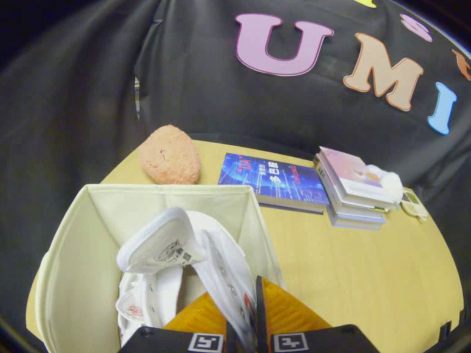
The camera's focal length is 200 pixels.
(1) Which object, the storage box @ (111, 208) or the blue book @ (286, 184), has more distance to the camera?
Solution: blue book
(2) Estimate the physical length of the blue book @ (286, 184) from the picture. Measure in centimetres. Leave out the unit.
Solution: 25.9
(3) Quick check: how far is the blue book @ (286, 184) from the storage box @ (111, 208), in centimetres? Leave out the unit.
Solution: 37.2
